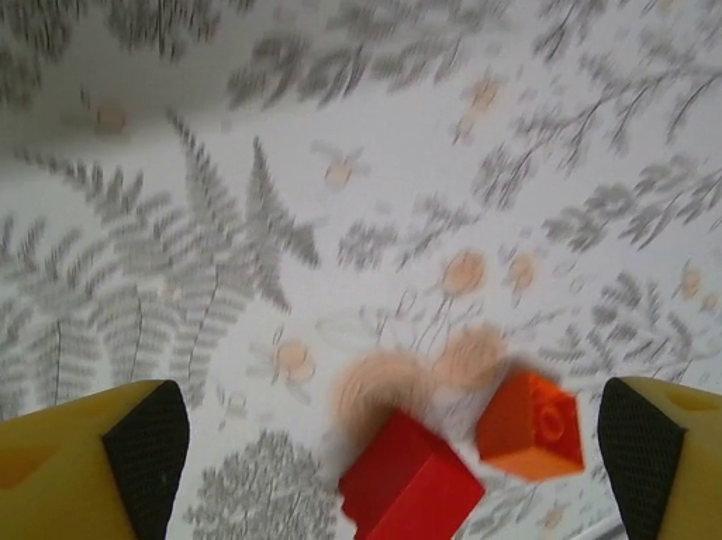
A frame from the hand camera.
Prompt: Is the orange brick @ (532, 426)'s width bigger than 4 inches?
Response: no

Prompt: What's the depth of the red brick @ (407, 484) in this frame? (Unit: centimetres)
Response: 19 centimetres

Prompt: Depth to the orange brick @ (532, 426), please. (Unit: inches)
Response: 8 inches

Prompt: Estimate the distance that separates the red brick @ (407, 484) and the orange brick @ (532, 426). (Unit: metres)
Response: 0.06 metres

